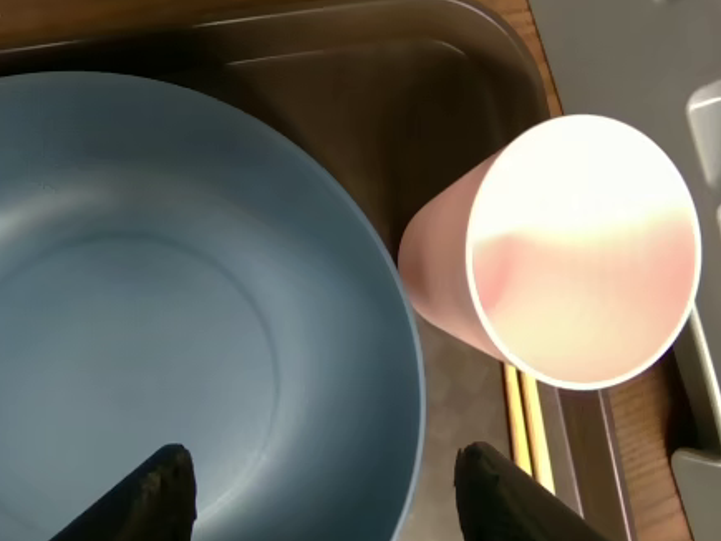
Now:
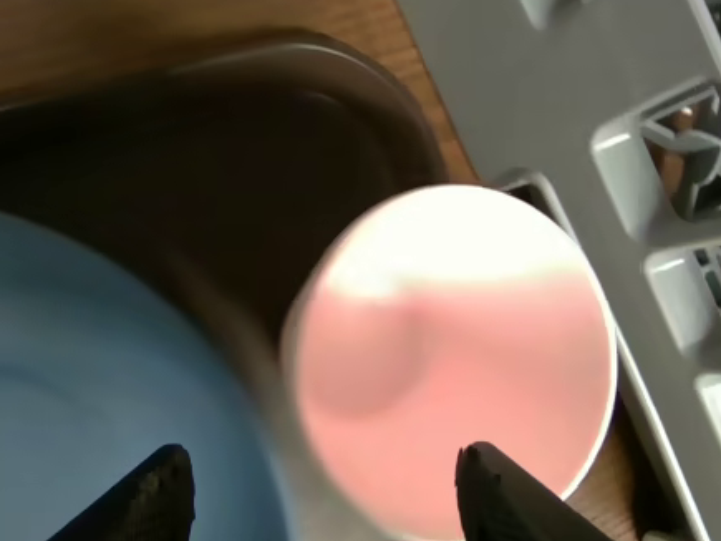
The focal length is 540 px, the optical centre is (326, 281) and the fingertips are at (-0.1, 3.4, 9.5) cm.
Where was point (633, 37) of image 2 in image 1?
out of view
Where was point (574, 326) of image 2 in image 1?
[665, 258]
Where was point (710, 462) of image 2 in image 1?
out of view
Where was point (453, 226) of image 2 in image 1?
[585, 153]
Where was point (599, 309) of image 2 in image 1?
[692, 244]
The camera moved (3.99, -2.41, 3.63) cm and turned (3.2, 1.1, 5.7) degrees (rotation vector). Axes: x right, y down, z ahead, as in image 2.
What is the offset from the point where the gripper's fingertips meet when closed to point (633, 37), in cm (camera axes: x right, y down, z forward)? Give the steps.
Match in image 1: out of view, so can't triangulate
Depth ≈ 13.5 cm
Right of the camera ≈ 7.8 cm
Down from the camera ≈ -6.2 cm
Offset = (right, down, depth) - fingertips = (7.8, -6.2, 13.5) - (-0.1, 3.4, 9.5) = (7.9, -9.6, 4.0) cm
Between the fingers? no
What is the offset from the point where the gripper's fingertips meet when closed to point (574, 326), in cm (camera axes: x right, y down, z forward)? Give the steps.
Match in image 1: (665, 258)
Lens distortion: small
Corrected for the turn = (665, 258) rotated by (-3.2, -1.1, -5.7) degrees = (648, 256)
Parallax in x = 648 - 574 = 74 px
Pixels from centre = 648 - 326 = 322 px
Depth = (focal length * move right - pixels from centre * move ahead) / parallax = (540 * 3.99 - 322 * 3.63) / 74 = (2154.6 - 1168.86) / 74 = 985.74 / 74 = 13.3 cm
Right of the camera = (x - centre x) * depth / focal length = (574 - 326) * 13.3 / 540 = 6.1 cm
Down from the camera = (y - centre y) * depth / focal length = (326 - 281) * 13.3 / 540 = 1.1 cm
Offset = (right, down, depth) - fingertips = (6.1, 1.1, 13.3) - (-0.1, 3.4, 9.5) = (6.2, -2.3, 3.8) cm
Between the fingers? no
